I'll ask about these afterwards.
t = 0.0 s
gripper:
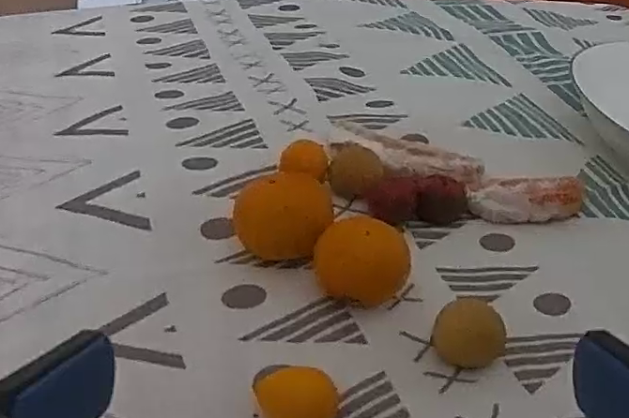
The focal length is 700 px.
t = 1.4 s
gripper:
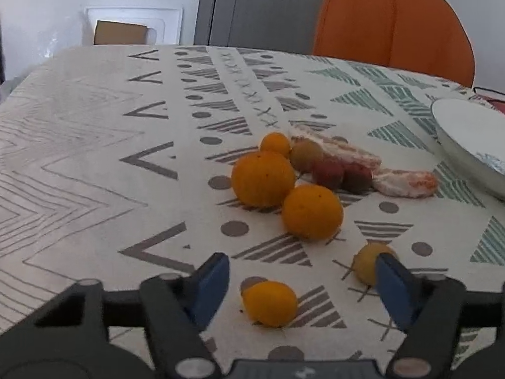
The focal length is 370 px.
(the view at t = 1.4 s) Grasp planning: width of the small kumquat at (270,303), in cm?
It's about 2.7 cm across.
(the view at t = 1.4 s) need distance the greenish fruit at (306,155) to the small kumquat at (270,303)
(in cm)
Just about 14.4 cm.
